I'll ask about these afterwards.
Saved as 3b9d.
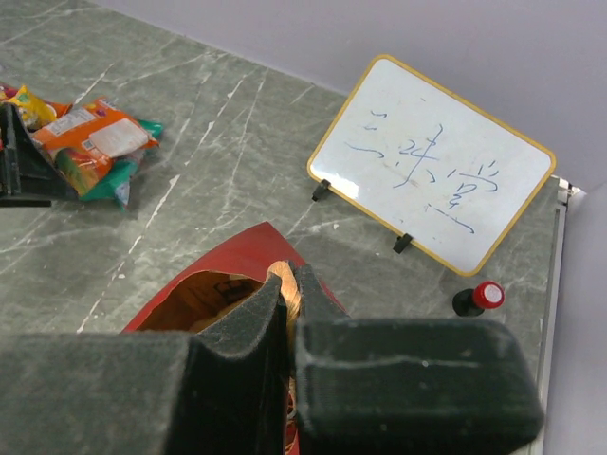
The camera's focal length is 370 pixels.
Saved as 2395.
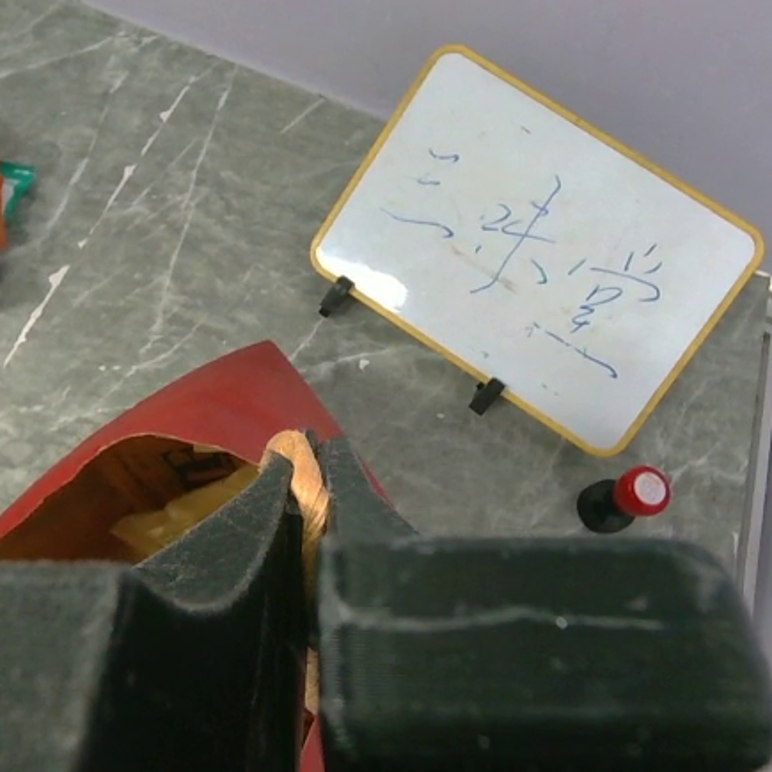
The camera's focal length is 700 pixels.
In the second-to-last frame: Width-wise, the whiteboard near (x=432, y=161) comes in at 21.1 cm.
